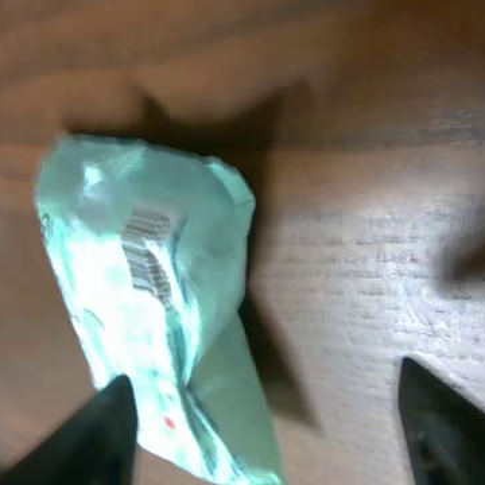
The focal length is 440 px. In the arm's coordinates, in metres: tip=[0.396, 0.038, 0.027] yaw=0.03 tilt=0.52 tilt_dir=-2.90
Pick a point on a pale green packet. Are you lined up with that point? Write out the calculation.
Pale green packet: pixel (146, 206)
Where the gripper would land: (321, 300)
Gap right in the image ≈ -0.034 m
Gap up in the image ≈ 0.034 m
Image right, in the arm's axes = (cos(yaw), sin(yaw)) = (cos(0.03), sin(0.03)) = (1.000, 0.030)
Image up, in the arm's axes = (-sin(yaw), cos(yaw)) = (-0.030, 1.000)
Move = gap right * image right + gap up * image up = -0.034 * (1.000, 0.030) + 0.034 * (-0.030, 1.000) = (-0.035, 0.033) m
Goal = tip + move = (0.396, 0.038) + (-0.035, 0.033) = (0.361, 0.071) m
Distance to move = sqrt((-0.035)^2 + 0.033^2) = 0.048 m
Lined up (within 0.02 m)? 0.048 >= 0.02, so no
